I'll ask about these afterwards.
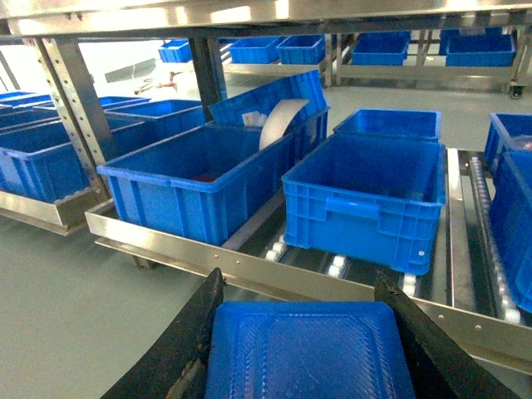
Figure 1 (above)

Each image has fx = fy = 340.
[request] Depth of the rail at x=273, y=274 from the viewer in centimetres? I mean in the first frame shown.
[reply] Approx. 71 cm
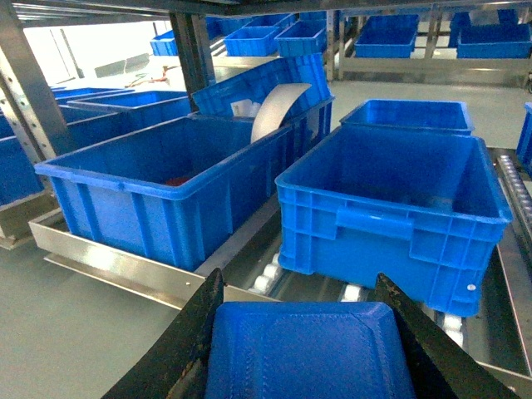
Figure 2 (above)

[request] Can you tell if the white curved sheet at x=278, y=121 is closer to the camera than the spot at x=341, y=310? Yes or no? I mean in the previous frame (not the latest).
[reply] No
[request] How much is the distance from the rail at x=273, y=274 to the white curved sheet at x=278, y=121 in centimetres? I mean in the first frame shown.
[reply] Approx. 54 cm
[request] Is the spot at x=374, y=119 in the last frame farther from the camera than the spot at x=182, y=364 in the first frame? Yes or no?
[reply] Yes
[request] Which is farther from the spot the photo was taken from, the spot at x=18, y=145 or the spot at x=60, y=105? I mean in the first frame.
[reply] The spot at x=18, y=145
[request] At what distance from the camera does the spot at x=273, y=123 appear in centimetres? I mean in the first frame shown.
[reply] Approx. 107 cm
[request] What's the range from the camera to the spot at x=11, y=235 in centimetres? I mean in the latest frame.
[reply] Approx. 83 cm
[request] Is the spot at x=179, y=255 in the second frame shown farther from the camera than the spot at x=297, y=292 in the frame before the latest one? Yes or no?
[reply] No
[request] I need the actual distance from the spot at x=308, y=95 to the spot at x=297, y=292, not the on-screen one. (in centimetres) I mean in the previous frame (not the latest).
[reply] Approx. 85 cm
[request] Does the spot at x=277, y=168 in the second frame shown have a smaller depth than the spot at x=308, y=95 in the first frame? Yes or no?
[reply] Yes
